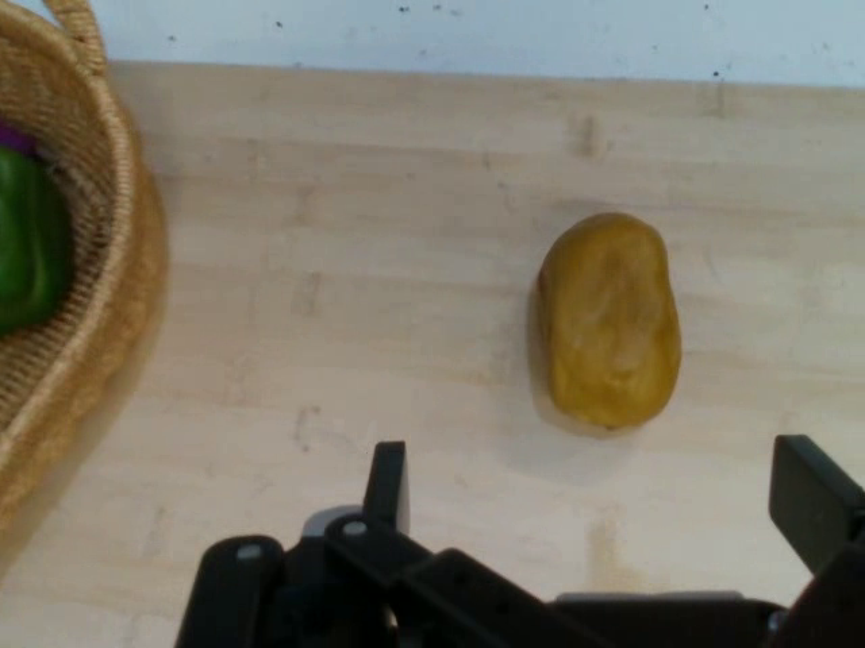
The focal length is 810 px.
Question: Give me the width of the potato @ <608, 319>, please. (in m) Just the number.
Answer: 0.057

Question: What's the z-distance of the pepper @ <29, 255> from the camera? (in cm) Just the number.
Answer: 38.9

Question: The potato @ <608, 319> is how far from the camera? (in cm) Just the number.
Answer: 33.8

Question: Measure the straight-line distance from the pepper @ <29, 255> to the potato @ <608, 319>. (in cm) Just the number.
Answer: 26.9

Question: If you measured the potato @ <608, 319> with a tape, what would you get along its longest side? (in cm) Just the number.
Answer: 9.4

